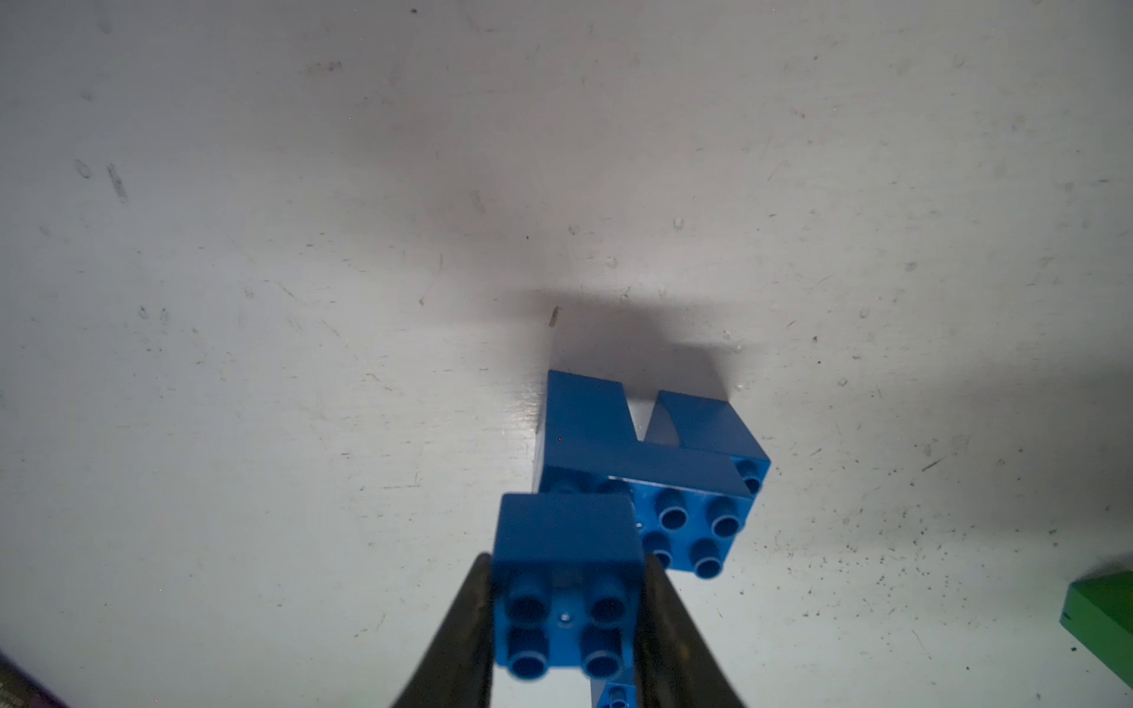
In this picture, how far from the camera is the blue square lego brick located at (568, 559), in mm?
82

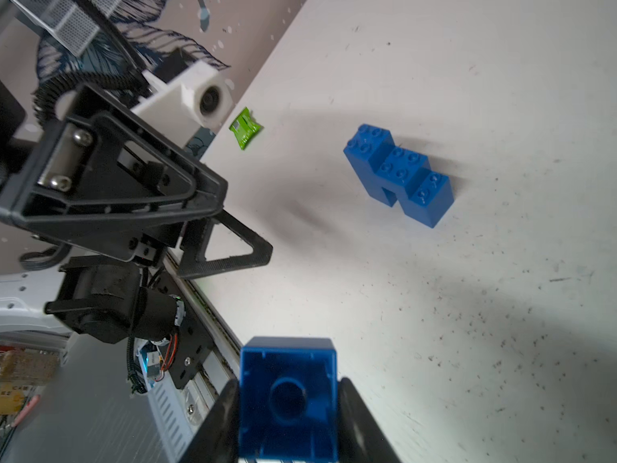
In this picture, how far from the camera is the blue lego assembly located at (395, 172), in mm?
234

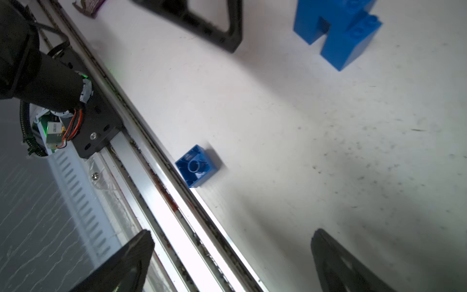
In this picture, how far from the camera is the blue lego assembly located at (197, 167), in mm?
184

